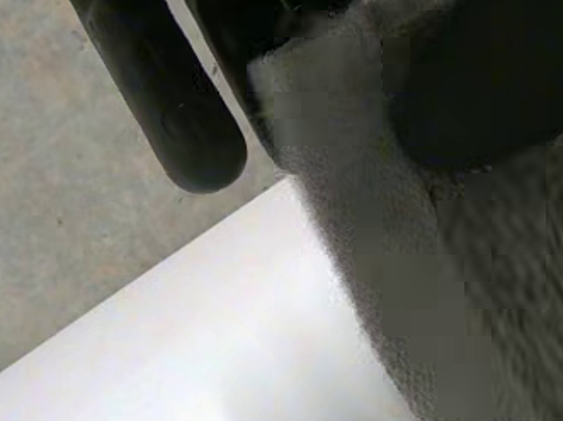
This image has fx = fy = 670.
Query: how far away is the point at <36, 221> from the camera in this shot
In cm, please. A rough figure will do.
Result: 51
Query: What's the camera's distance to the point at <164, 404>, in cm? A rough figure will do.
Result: 33
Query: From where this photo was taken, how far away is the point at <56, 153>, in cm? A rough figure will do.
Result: 50
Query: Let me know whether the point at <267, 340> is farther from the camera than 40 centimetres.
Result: no
